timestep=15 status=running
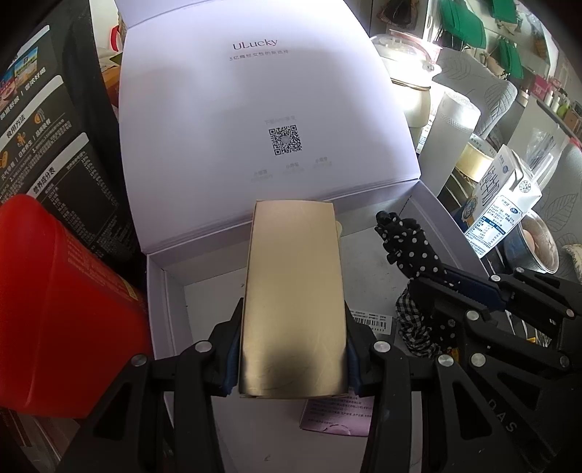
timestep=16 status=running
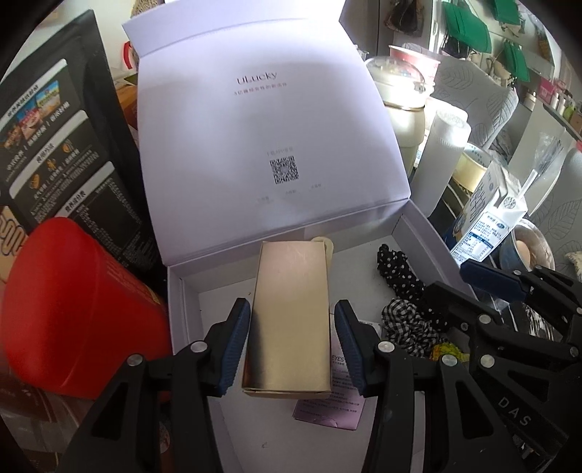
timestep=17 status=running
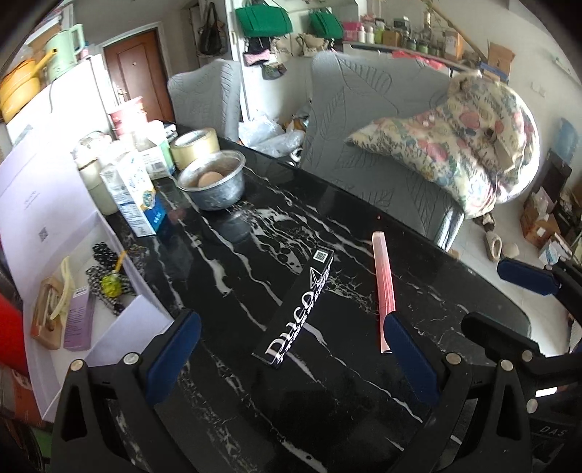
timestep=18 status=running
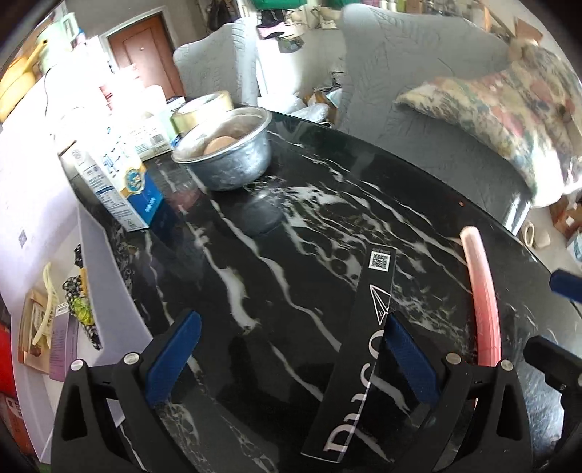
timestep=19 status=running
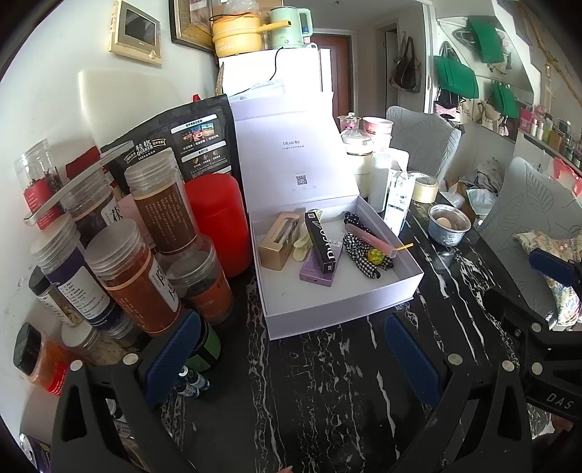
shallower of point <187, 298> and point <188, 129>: Point <187, 298>.
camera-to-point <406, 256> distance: 0.302 meters.
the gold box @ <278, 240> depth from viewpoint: 0.365 meters.
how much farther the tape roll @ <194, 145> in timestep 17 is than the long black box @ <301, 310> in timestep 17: 0.193 meters.
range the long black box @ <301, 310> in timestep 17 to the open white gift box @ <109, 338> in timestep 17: 0.174 meters.
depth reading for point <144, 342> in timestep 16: 0.103 meters.
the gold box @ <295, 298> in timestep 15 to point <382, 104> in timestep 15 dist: 0.161 meters.
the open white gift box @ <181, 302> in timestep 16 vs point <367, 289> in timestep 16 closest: The open white gift box @ <181, 302> in timestep 16.
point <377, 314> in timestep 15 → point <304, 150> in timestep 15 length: 0.123 meters.
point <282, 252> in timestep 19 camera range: 0.353 meters.
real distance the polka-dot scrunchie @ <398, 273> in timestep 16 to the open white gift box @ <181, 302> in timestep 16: 0.183 meters.
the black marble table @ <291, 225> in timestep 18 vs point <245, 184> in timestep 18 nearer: The black marble table @ <291, 225> in timestep 18.
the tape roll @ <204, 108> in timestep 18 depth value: 0.271 meters.
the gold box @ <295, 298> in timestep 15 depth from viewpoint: 0.094 meters.
